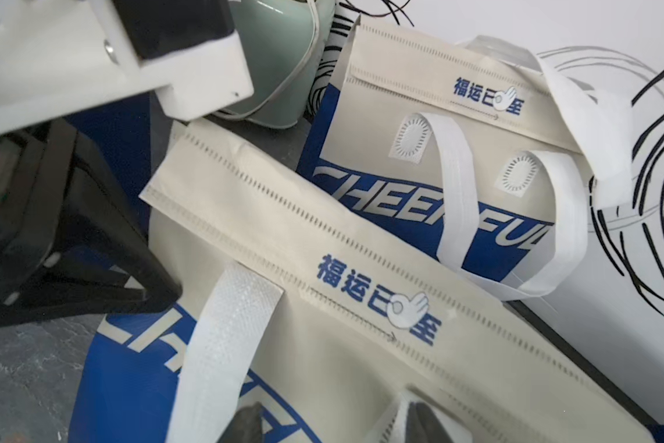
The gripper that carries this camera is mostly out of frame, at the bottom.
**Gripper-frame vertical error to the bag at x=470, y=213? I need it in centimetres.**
It's 2.5 cm down in the gripper's frame.

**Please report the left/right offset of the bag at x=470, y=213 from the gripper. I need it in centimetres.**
Close to 8.1 cm right.

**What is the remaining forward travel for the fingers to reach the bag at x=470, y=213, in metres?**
About 0.146 m along the axis.

